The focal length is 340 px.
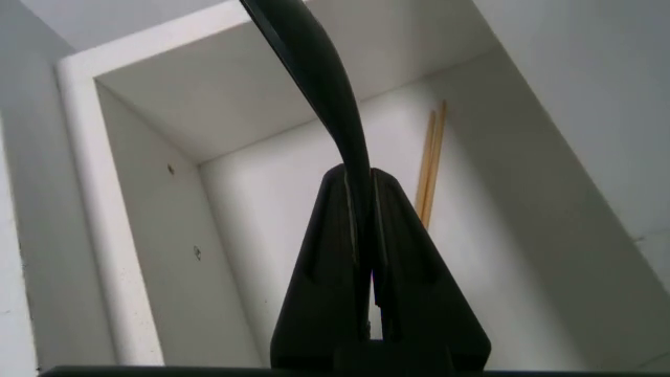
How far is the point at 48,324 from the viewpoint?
12.3 centimetres

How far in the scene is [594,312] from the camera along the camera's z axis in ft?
0.868

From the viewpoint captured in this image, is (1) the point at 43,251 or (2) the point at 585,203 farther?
(2) the point at 585,203

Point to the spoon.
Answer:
(314,72)

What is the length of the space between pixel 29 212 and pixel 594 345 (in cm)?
36.3

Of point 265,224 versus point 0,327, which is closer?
point 0,327

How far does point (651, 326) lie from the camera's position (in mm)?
261

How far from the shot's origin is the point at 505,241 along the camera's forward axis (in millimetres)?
281

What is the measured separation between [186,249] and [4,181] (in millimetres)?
97

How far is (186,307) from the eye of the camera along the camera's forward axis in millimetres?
186

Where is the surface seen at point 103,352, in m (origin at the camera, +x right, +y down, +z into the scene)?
(-0.095, 0.068, 0.139)

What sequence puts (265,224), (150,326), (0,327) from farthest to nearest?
(265,224)
(150,326)
(0,327)

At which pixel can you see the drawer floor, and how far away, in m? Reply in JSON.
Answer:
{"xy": [262, 219], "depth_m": 0.283}

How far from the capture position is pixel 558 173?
0.298 m

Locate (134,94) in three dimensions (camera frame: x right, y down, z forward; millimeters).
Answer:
(-118, -56, 201)

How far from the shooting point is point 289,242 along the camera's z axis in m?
0.277

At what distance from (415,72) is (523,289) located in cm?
20.6

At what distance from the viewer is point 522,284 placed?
27.0 centimetres

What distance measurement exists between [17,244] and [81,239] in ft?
0.082
